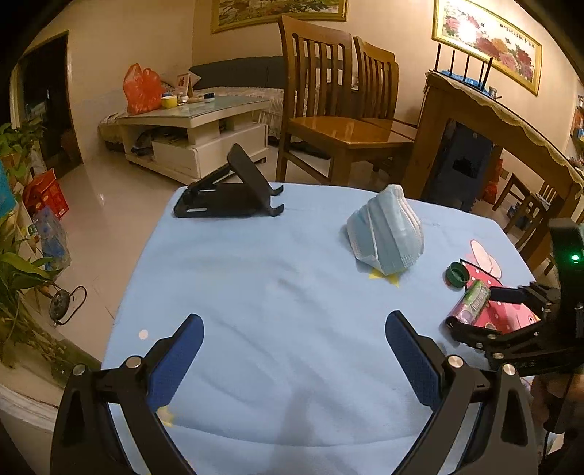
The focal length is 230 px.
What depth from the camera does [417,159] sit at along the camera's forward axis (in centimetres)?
68.8

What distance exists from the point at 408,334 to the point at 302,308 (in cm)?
12.0

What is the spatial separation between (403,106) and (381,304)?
7.115 ft

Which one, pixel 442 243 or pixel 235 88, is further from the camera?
pixel 235 88

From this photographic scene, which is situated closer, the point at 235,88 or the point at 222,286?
the point at 222,286

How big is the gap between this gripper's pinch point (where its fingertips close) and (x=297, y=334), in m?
0.057

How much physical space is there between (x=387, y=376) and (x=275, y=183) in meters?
0.293

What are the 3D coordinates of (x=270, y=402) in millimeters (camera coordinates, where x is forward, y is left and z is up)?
(136, 16, -109)

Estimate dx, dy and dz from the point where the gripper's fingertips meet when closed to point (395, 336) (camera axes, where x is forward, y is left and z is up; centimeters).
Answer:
(-3.6, -5.0, -0.6)

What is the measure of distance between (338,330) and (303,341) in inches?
1.25

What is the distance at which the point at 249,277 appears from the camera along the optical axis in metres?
0.214

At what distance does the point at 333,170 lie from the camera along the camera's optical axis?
27.50 inches

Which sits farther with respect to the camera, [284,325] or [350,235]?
[350,235]

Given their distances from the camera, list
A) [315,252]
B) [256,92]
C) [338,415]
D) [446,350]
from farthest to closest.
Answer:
[256,92], [315,252], [446,350], [338,415]

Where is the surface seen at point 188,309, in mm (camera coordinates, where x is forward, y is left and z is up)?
(184, 96, -52)

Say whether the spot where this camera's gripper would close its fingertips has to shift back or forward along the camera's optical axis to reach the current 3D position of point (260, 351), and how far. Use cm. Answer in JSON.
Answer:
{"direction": "forward", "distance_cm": 3.4}

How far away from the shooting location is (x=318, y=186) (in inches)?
13.38

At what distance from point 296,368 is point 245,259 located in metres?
0.121

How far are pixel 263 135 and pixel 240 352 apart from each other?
4.714 feet

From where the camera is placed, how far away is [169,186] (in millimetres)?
1167

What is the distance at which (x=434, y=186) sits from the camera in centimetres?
119.5

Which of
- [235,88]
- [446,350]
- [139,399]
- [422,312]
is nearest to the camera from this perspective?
[139,399]

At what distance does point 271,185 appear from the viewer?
0.328 meters

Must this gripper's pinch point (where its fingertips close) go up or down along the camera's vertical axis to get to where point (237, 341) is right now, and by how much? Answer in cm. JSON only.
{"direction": "down", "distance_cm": 3.7}

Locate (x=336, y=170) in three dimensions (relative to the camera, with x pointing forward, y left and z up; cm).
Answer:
(68.9, -14.3, 26.9)

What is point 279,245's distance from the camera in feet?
0.808

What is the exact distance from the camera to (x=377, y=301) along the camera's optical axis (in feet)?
0.664
